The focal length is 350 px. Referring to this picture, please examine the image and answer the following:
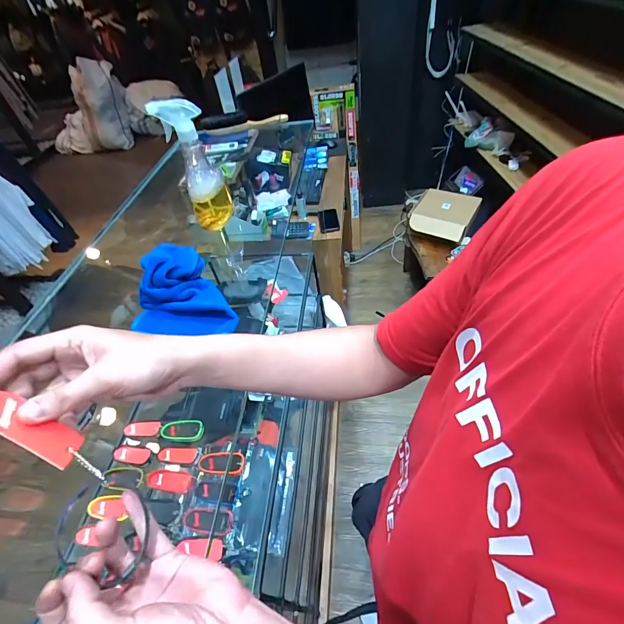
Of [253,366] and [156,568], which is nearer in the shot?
[156,568]

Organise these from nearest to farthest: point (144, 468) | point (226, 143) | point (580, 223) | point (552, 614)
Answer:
1. point (552, 614)
2. point (580, 223)
3. point (144, 468)
4. point (226, 143)

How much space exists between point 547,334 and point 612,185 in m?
0.11

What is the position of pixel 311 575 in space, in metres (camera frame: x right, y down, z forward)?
(-0.001, 0.883, 1.170)

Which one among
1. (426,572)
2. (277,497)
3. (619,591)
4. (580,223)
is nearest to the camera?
(619,591)

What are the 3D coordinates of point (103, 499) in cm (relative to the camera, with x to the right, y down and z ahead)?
(-37.1, 33.4, 62.1)

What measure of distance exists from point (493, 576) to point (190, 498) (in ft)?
1.74

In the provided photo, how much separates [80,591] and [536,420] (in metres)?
0.30

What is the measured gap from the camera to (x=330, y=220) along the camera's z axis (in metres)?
1.38

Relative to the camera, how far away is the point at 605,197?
0.22 meters

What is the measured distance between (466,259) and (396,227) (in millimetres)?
2310

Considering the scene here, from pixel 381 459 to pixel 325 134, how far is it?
1602 mm

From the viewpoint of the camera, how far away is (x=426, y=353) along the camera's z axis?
376 mm

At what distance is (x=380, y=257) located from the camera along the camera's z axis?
7.714 ft

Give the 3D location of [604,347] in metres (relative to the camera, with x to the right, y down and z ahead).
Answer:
(0.147, 0.018, 0.175)

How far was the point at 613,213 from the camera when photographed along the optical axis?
0.704ft

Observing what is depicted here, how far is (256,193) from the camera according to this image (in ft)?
4.85

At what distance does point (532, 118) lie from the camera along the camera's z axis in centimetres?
158.2

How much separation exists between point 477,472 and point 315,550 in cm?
121.7

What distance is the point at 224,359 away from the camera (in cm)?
32.9

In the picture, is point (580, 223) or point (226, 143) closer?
point (580, 223)

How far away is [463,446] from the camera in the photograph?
269 mm

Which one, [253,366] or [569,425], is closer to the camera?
[569,425]
